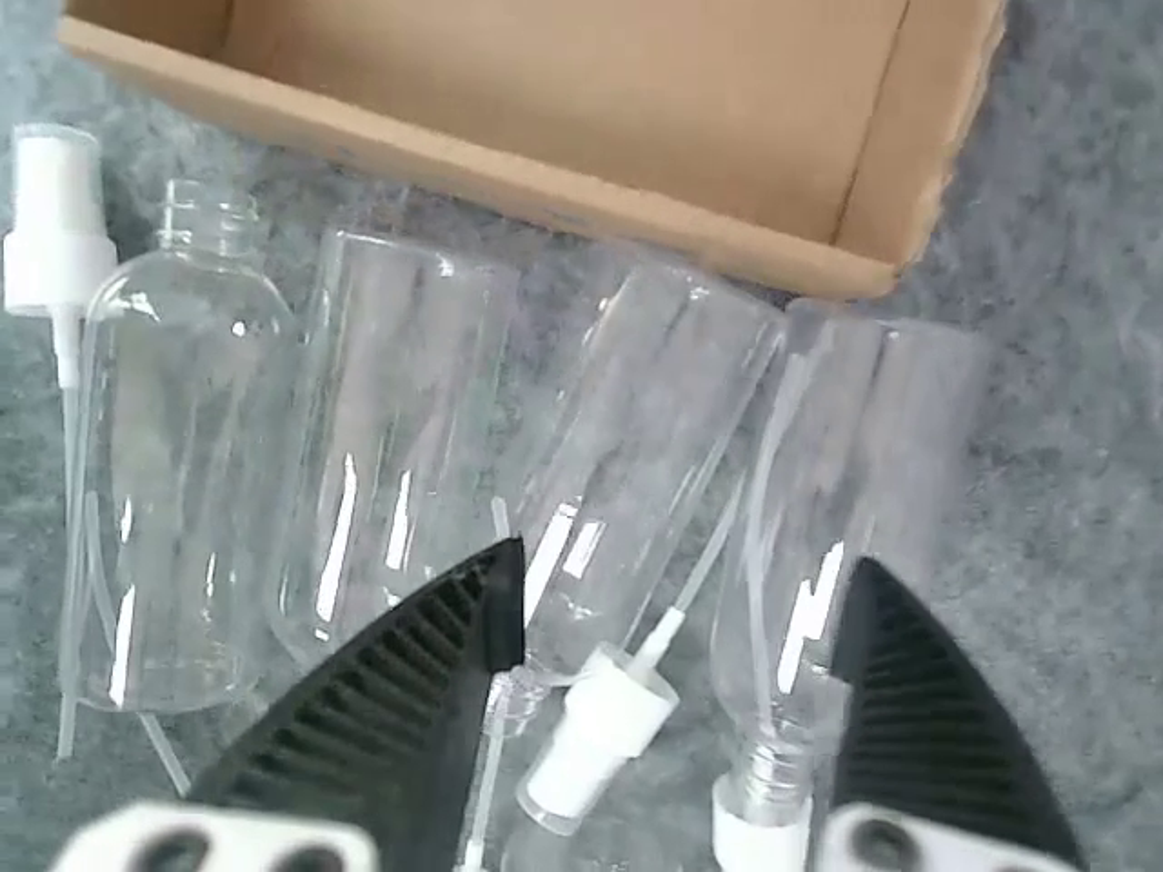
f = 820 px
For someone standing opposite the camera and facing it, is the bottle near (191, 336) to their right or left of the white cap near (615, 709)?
right

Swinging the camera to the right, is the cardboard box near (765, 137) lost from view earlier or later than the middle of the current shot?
later

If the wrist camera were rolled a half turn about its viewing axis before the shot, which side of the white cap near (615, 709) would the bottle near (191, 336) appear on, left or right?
right

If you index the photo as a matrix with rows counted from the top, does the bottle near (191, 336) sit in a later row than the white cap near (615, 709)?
no

